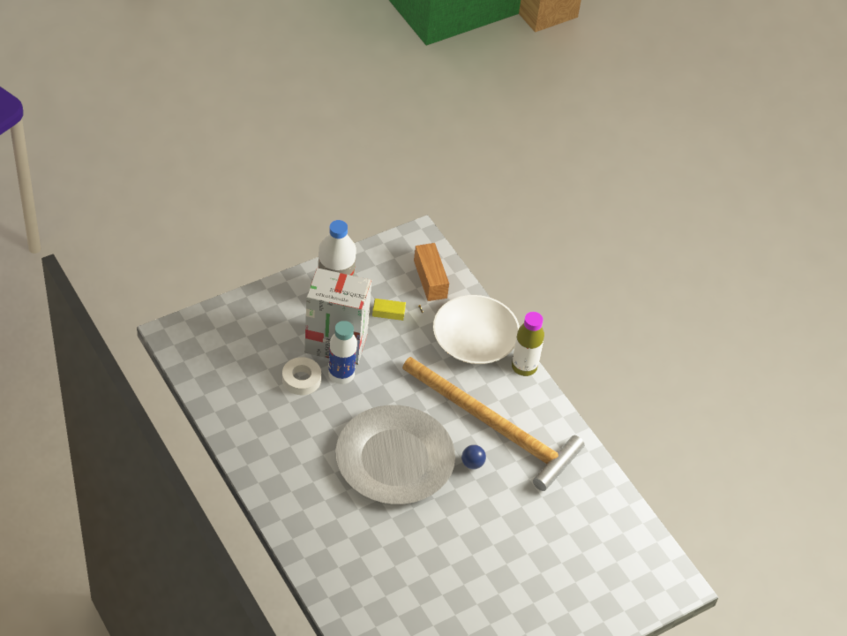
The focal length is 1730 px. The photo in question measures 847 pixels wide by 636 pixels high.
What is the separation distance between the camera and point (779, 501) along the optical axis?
378.2cm

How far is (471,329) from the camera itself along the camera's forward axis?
9.710 feet

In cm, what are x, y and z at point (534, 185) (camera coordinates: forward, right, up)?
(432.5, 27.7, 33.2)

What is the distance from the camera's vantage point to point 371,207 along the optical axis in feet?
13.898

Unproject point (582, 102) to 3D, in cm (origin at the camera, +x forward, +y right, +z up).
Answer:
(452.6, 41.7, 56.5)

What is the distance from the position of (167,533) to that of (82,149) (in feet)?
6.238

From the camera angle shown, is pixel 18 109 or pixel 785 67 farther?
pixel 785 67

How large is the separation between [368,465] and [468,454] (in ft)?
0.528

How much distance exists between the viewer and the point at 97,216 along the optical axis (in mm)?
4149

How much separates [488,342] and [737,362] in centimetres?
124.0

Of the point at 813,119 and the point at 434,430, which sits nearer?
the point at 434,430

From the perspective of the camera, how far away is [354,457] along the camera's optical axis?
2770 mm

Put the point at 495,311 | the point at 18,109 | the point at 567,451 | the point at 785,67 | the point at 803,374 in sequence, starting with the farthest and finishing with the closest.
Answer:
the point at 785,67 → the point at 803,374 → the point at 18,109 → the point at 495,311 → the point at 567,451

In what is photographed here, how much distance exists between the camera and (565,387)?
393.4 cm

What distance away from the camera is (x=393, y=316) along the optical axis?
9.704 feet

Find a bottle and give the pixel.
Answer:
(342, 353)

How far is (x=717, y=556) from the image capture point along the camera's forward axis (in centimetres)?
368.2

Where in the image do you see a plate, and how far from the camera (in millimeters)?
[395, 454], 2785 millimeters

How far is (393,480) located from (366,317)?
0.289 metres
